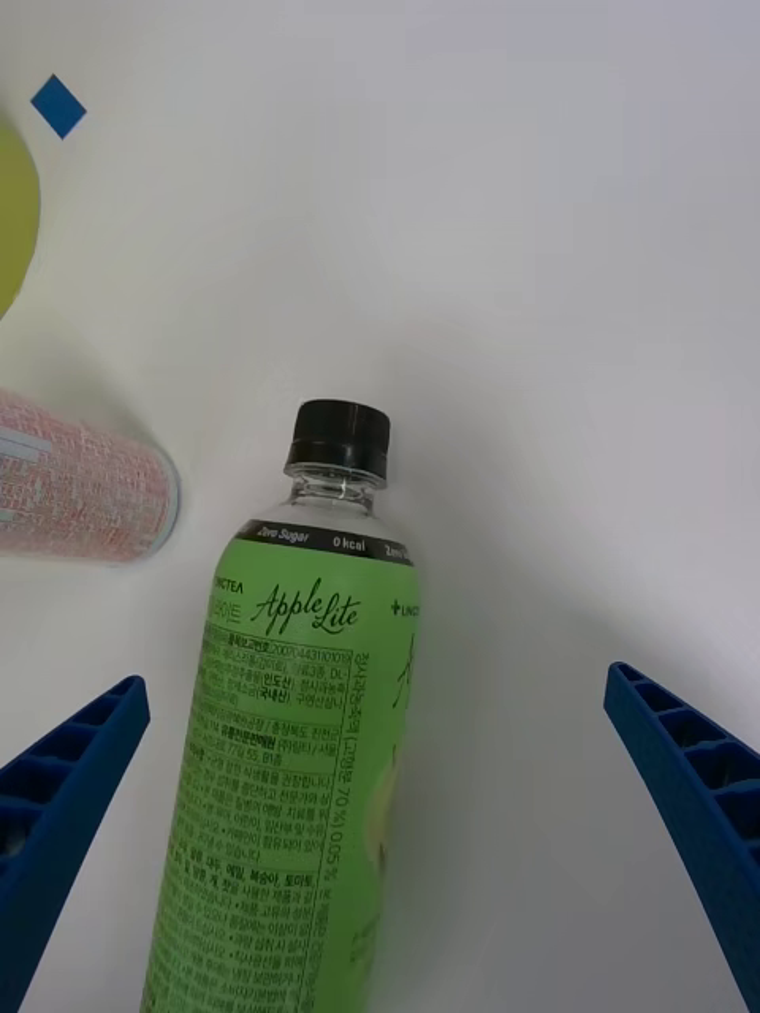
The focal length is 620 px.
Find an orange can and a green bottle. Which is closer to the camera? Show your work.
Orange can: at (78, 478), depth ≈ 19.7 cm
Green bottle: at (303, 777), depth ≈ 15.6 cm
Depths: 15.6 < 19.7
Closer to the camera: green bottle
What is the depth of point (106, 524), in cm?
21.4
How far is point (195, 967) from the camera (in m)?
0.153
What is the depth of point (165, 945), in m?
0.160
